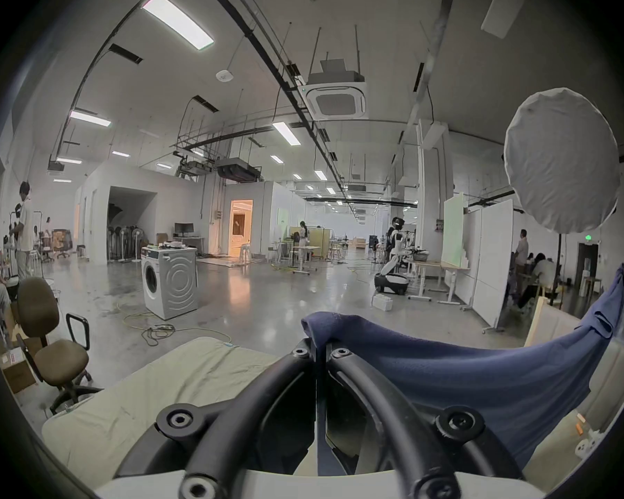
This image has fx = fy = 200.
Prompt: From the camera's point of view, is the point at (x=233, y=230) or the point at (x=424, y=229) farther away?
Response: The point at (x=233, y=230) is farther.

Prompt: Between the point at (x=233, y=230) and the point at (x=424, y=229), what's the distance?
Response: Roughly 21.7 feet in a straight line.

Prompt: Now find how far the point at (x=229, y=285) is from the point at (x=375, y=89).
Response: It comes to 19.6 feet.

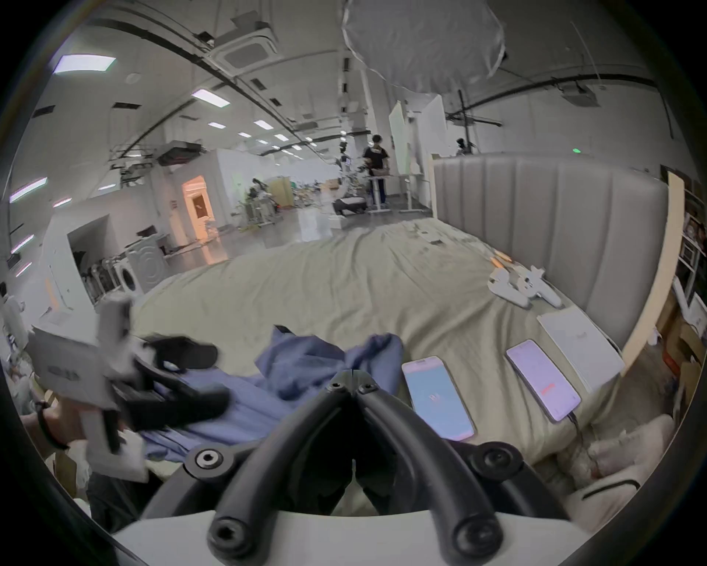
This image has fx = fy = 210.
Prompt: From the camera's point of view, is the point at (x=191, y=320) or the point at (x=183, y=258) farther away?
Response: The point at (x=183, y=258) is farther.

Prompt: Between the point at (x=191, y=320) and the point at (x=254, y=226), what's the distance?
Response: Roughly 18.0 feet in a straight line.

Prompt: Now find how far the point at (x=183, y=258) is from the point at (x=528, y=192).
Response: It comes to 20.7 feet.

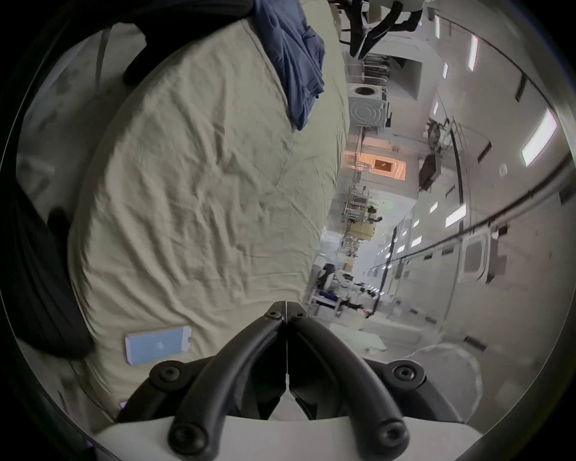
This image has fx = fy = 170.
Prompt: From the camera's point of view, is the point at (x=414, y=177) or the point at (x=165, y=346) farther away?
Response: The point at (x=414, y=177) is farther.

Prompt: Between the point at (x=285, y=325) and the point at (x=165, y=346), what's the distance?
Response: Roughly 1.0 feet in a straight line.

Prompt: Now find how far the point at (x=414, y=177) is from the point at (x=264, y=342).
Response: It comes to 24.6 feet.

